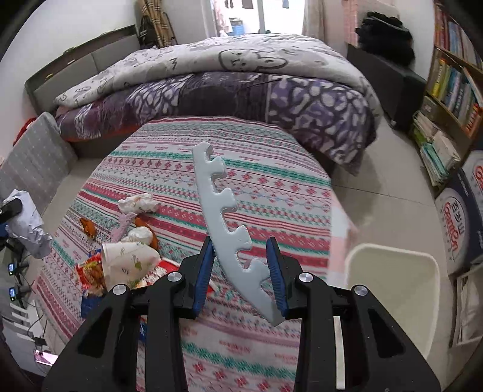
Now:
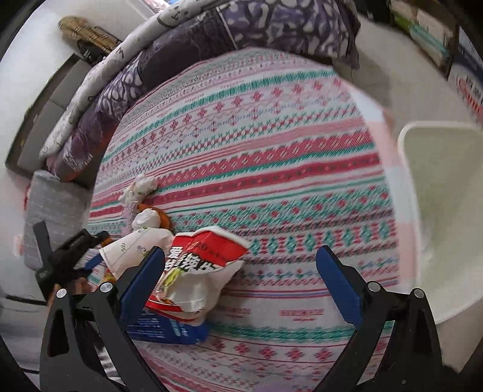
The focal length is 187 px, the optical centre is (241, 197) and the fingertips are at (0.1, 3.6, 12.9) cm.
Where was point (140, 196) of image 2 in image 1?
[139, 211]
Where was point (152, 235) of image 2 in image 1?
[146, 252]
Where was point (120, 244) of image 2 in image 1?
[120, 247]
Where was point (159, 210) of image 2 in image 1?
[153, 232]
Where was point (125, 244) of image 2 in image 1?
[125, 249]
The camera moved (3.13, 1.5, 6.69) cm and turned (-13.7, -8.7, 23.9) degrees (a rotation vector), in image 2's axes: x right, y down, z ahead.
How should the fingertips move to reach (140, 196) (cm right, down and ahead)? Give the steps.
Match in image 1: (139, 211)
Lens distortion: noticeable, but triangulation still works here
Without the rotation = (139, 211) rotated by (13.7, 8.7, -23.9) degrees = (178, 200)
Parallax in x = 178 - 140 = 38 px
Pixels from centre = 178 - 241 = -63 px
Depth = (focal length · move right - pixels from centre · move ahead) / parallax = (187 · 3.13 - (-63) · 6.69) / 38 = (585.31 - (-421.47)) / 38 = 1006.78 / 38 = 26.5 cm
Right of the camera ≈ -15.9 cm
Down from the camera ≈ -0.1 cm
From the fingertips = (right, down, depth) - fingertips = (-15.9, -0.1, 26.5) - (0.1, 3.6, 12.9) = (-16.0, -3.7, 13.6) cm
Between the fingers? no
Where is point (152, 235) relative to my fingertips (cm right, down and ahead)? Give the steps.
Match in image 1: (146, 252)
Lens distortion: noticeable, but triangulation still works here
Without the rotation = (146, 252) rotated by (13.7, 8.7, -23.9) degrees = (201, 230)
Parallax in x = 201 - 152 = 49 px
Pixels from centre = 201 - 241 = -40 px
Depth = (focal length · move right - pixels from centre · move ahead) / parallax = (187 · 3.13 - (-40) · 6.69) / 49 = (585.31 - (-267.6)) / 49 = 852.91 / 49 = 17.4 cm
Right of the camera ≈ -9.2 cm
Down from the camera ≈ 4.0 cm
From the fingertips = (right, down, depth) - fingertips = (-9.2, 4.0, 17.4) - (0.1, 3.6, 12.9) = (-9.3, 0.4, 4.5) cm
Between the fingers? no
